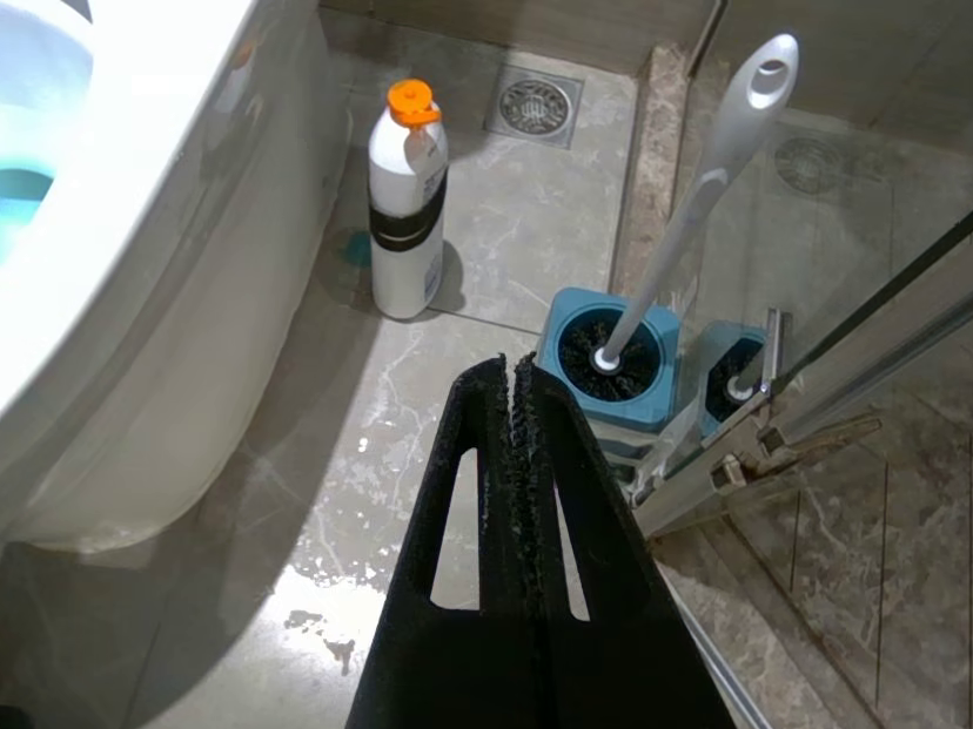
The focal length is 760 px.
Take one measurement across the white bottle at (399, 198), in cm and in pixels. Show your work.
Actual span ~ 5.6 cm
Opposite edges: (370, 199), (443, 198)
Span in pixels = sqrt((443 - 370)**2 + (199 - 198)**2) = 73 px
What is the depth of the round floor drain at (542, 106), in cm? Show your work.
Actual span ~ 7.7 cm
Opposite edges: (500, 106), (569, 106)
Span in pixels = 569 - 500 = 69 px
Depth = focal length * actual span / span in pixels = 760 * 7.7 / 69 = 84.8 cm
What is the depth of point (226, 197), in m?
0.42
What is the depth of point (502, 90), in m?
0.83
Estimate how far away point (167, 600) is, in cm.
63.1
